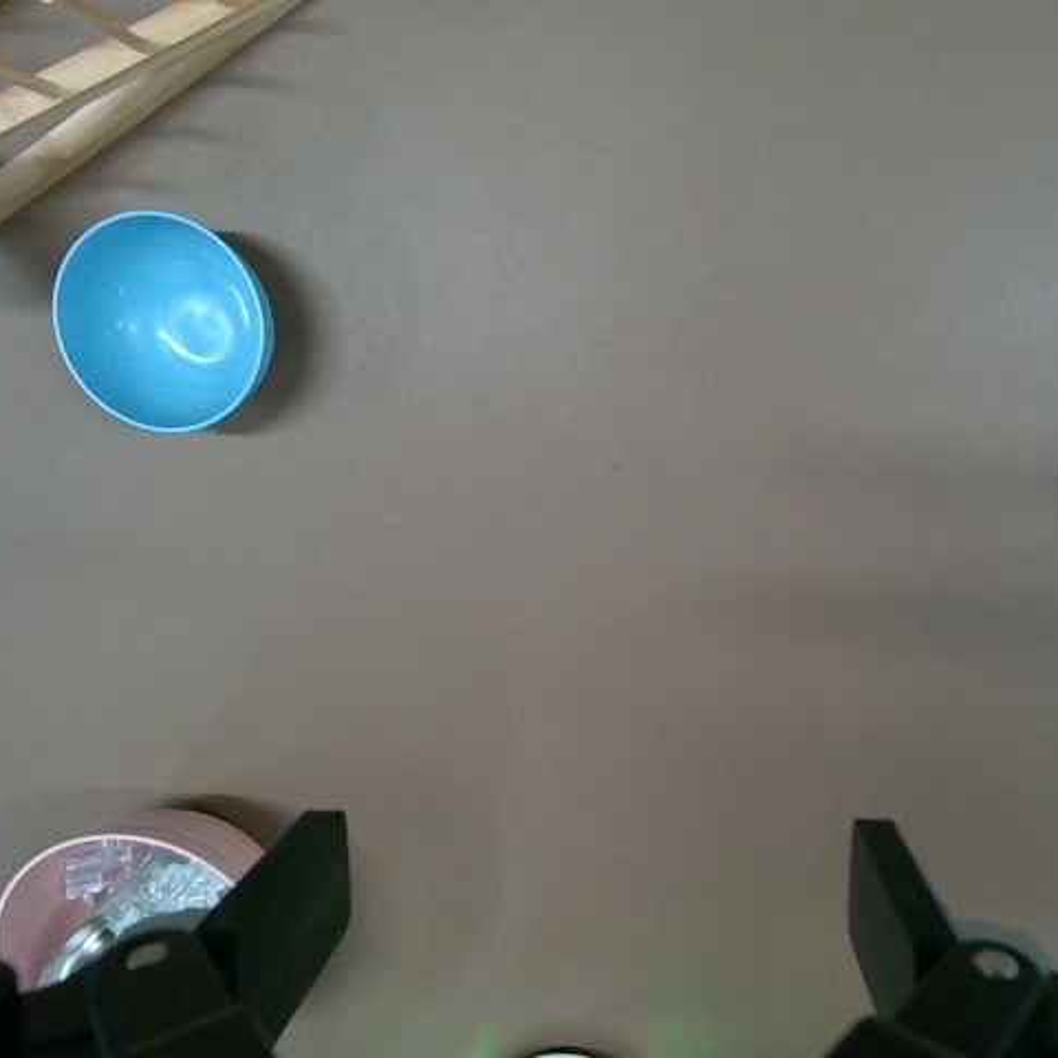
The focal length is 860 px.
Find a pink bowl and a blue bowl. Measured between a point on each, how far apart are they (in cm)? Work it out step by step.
Pink bowl: at (34, 920), depth ≈ 61.6 cm
Blue bowl: at (166, 331), depth ≈ 57.1 cm
Offset in the image plane ≈ 43.4 cm
Depth offset = 61.6 - 57.1 = 4.5 cm
Distance = √(offset in the image plane² + depth offset²) = √(43.4² + 4.5²) = 43.6 cm
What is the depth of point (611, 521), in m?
0.604
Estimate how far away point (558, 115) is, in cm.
55.0
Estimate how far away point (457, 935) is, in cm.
67.2
